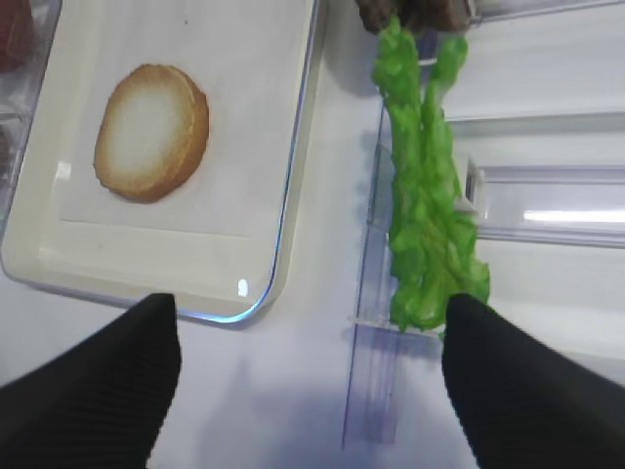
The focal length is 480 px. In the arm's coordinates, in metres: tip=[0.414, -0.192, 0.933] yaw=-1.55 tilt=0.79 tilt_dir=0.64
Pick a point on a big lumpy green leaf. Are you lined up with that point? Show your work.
Big lumpy green leaf: pixel (433, 238)
Going straight down, the gripper lands at: (400, 323)
Gap right in the picture ~ 0.024 m
Gap up in the picture ~ 0.022 m
Picture right, in the arm's axes = (cos(yaw), sin(yaw)) = (cos(-1.55), sin(-1.55)) = (0.021, -1.000)
Picture up, in the arm's axes = (-sin(yaw), cos(yaw)) = (1.000, 0.021)
Move = gap right * picture right + gap up * picture up = 0.024 * (0.021, -1.000) + 0.022 * (1.000, 0.021) = (0.023, -0.024) m
Goal = tip + move = (0.414, -0.192) + (0.023, -0.024) = (0.437, -0.216) m
Distance to move = sqrt(0.023**2 + (-0.024)**2) = 0.033 m
Lined up (within 0.02 m)? 0.033 >= 0.02, so no
